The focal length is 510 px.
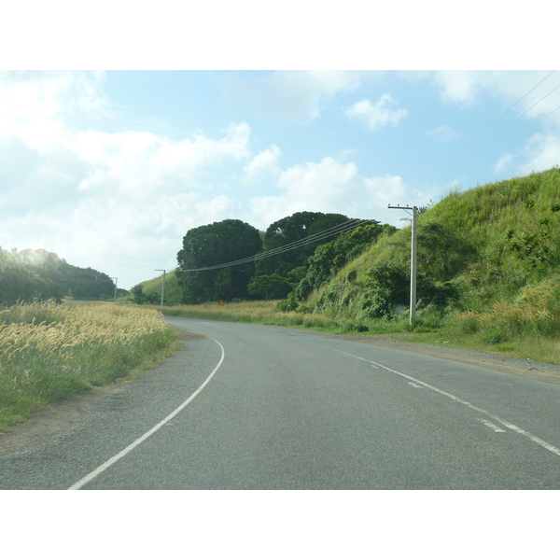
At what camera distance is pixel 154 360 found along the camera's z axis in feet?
57.6

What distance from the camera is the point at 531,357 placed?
57.2 ft

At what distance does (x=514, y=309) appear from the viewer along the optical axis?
2217 cm

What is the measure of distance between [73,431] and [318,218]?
7228 centimetres

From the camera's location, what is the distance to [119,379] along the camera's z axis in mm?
13148

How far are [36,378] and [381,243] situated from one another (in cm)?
4264

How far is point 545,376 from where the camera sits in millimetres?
13320

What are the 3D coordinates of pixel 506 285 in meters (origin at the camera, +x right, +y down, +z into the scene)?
(13.47, 0.31, 30.23)

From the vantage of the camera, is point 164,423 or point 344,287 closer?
point 164,423

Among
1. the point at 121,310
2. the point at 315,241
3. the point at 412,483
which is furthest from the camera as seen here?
the point at 315,241

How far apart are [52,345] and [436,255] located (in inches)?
1227

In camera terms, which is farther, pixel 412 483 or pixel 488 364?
pixel 488 364

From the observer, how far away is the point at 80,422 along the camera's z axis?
8.21 m

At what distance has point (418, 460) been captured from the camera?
19.0 ft

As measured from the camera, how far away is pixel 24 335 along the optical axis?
11992 millimetres

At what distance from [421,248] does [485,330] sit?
15971 millimetres

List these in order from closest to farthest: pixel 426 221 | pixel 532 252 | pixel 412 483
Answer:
pixel 412 483 < pixel 532 252 < pixel 426 221

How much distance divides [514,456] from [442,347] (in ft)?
57.2

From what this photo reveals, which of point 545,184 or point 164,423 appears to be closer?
point 164,423

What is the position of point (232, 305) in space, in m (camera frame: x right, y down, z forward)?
(-6.71, 3.66, 72.38)

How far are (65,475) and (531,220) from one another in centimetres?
3478

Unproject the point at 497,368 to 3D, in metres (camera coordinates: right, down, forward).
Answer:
(6.48, 2.62, 15.10)

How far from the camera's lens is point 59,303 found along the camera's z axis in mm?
24484
